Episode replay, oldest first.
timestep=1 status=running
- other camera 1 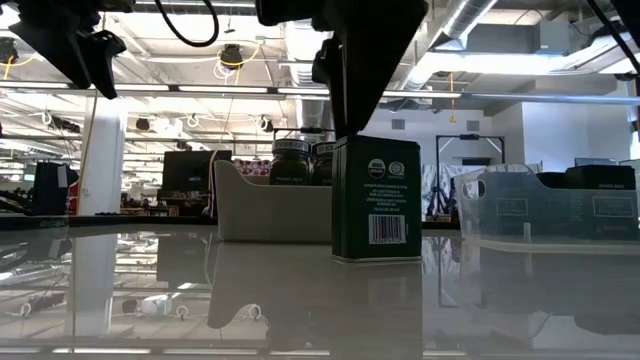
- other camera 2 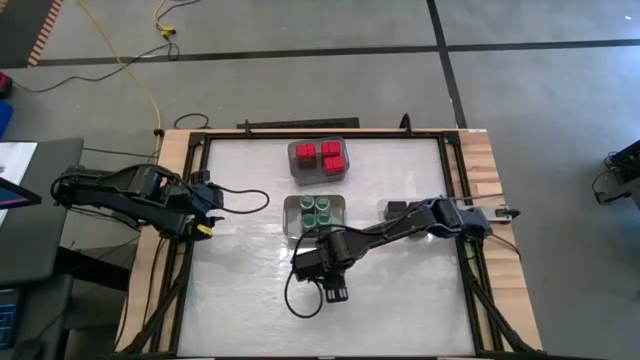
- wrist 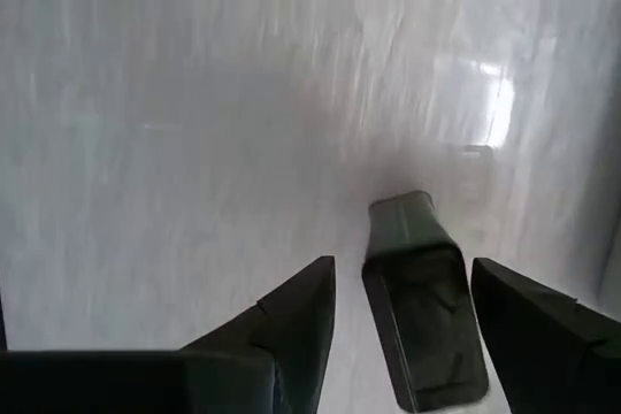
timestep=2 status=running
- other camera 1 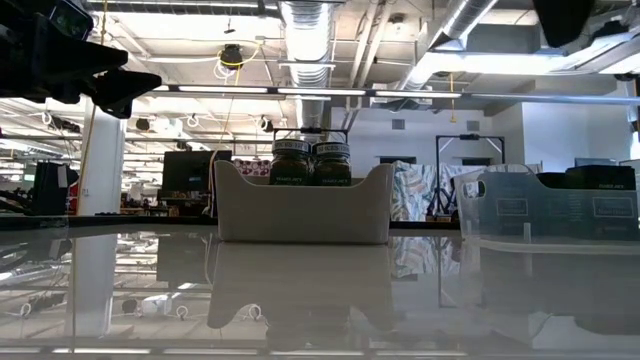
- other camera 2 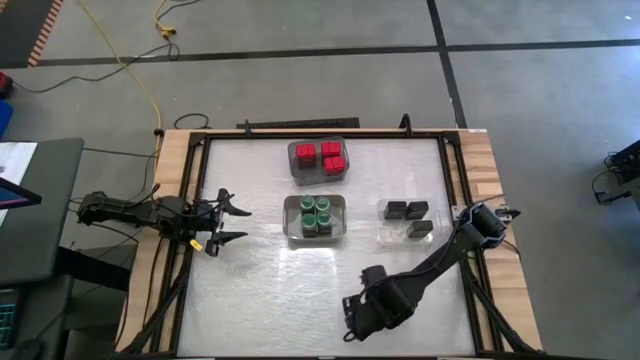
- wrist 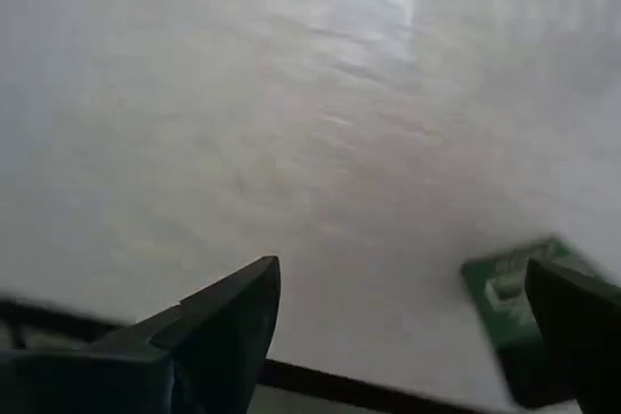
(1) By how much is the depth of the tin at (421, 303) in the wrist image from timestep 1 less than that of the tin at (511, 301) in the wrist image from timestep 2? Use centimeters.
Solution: 8.1 centimetres.
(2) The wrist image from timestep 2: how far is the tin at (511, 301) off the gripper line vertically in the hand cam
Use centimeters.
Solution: Down by 5.5 centimetres.
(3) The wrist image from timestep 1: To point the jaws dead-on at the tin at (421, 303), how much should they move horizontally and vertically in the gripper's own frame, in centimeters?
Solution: Right by 0.5 centimetres; down by 0.8 centimetres.
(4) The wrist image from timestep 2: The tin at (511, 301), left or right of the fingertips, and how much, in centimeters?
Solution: Right by 6.2 centimetres.
